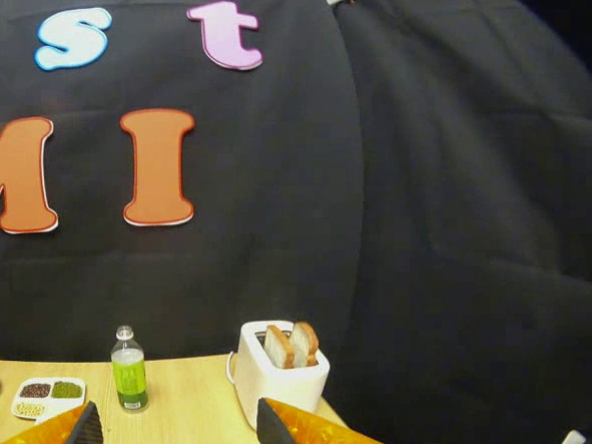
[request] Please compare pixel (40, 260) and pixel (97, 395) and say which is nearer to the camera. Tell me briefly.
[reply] Pixel (97, 395) sits closer.
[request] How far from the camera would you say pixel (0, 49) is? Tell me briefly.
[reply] Around 0.440 meters.
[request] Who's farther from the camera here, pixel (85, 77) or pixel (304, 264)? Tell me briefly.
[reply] Pixel (304, 264) is farther.
